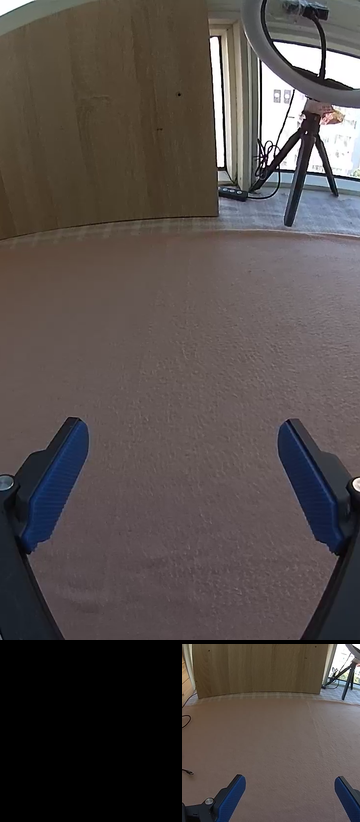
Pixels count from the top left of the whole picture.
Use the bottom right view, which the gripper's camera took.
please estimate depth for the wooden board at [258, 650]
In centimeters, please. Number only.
37.4
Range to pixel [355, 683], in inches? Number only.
22.7
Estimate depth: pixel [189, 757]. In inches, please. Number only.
11.1
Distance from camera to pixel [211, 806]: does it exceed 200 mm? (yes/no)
No.
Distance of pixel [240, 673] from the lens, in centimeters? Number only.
42.8
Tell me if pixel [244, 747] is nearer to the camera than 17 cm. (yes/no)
No.
